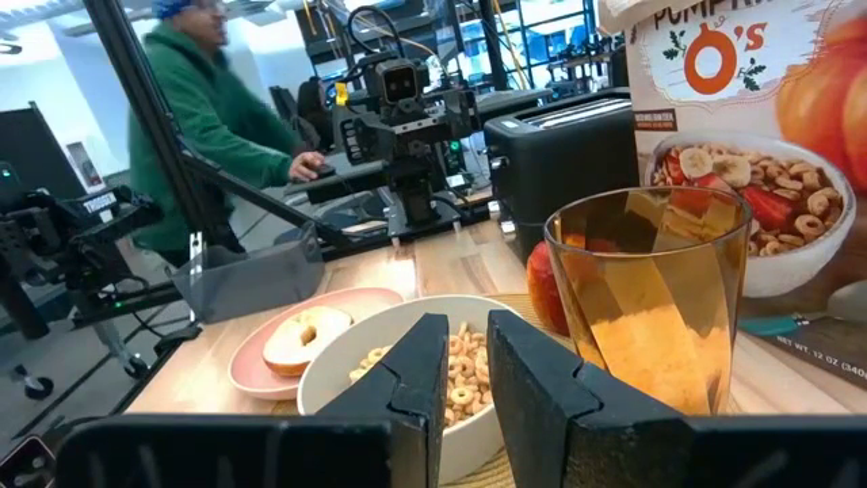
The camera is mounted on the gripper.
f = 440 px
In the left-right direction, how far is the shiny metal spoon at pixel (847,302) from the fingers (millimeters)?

Right: 244 millimeters.

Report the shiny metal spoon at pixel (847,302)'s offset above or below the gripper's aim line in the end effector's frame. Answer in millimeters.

Down: 70 millimeters.

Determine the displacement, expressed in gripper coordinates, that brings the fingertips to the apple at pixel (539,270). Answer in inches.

Right: 3.4 inches; down: 4.0 inches; forward: 10.3 inches.

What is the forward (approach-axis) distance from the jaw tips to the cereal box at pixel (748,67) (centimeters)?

About 19.1 centimeters.

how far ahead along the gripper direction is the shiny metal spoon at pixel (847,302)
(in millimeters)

About 142 millimeters.

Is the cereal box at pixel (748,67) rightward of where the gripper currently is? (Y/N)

Y.

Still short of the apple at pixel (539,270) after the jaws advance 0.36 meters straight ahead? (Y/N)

N.

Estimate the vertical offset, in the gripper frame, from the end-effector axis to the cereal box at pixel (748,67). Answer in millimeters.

Up: 65 millimeters.

